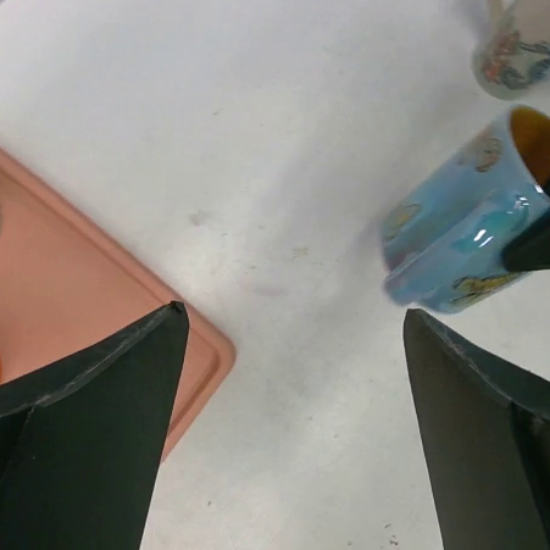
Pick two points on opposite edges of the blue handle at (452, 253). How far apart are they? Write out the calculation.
True size ≈ 8.0 cm
Endpoints: (394, 299), (524, 198)
Size in pixels = sqrt((524 - 394)^2 + (299 - 198)^2) = 165 px
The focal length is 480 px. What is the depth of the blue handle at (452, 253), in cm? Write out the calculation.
Distance = focal length * true size / size in pixels = 480 * 8.0 / 165 = 23.3 cm
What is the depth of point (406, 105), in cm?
48.7
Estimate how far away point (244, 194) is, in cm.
44.7
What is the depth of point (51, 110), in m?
0.422
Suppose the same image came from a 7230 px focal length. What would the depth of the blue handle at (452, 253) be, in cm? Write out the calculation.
Distance = focal length * true size / size in pixels = 7230 * 8.0 / 165 = 350.5 cm
